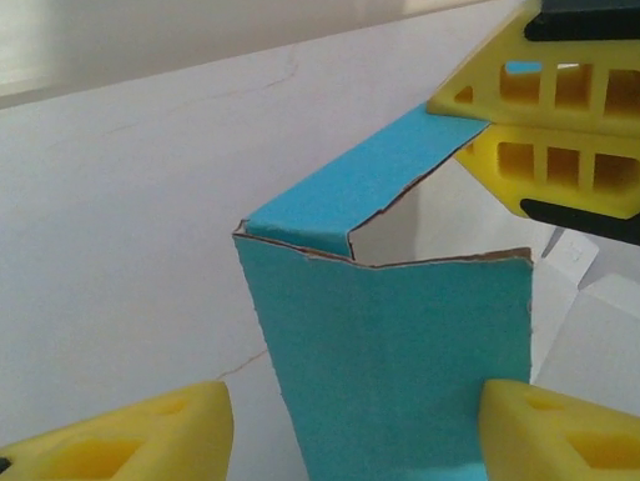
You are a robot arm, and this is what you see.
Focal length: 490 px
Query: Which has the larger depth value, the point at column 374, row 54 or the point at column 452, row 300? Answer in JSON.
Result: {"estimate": "point at column 374, row 54"}
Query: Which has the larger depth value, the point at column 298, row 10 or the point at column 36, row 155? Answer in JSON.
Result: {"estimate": "point at column 298, row 10"}
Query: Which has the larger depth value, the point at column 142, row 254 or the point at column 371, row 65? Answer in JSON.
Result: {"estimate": "point at column 371, row 65"}
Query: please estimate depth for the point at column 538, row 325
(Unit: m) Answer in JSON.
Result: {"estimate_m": 0.251}
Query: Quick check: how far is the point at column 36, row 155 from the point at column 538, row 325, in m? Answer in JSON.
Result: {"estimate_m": 0.328}
